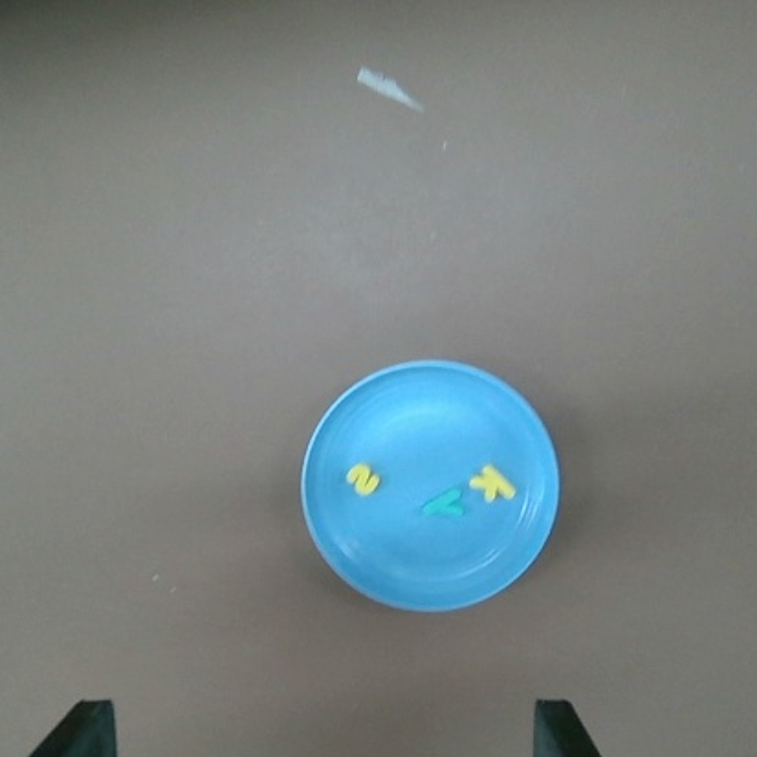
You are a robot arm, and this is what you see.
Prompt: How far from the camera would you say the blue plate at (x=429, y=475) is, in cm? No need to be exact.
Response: roughly 56 centimeters

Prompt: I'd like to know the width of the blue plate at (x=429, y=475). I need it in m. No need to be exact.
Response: roughly 0.20 meters

